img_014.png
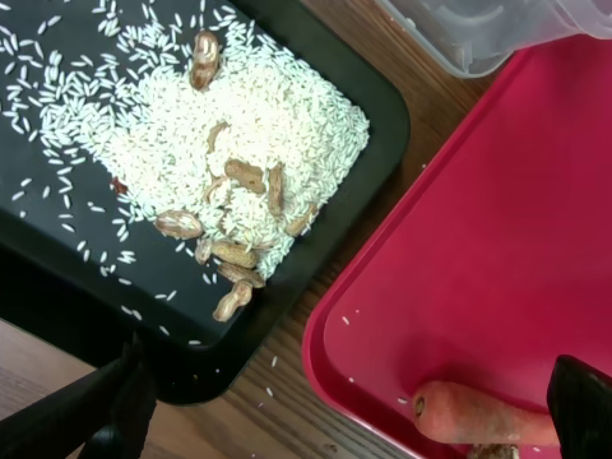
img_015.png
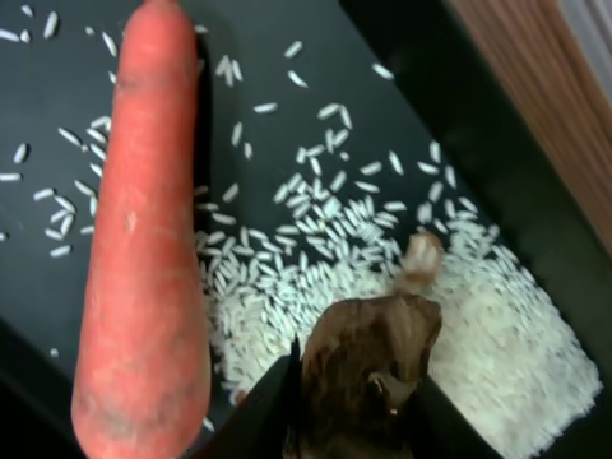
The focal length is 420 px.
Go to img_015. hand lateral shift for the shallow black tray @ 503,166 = Right: 43 mm
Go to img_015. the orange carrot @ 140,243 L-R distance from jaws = Left: 55 mm
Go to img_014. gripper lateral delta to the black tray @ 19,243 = Left: 166 mm
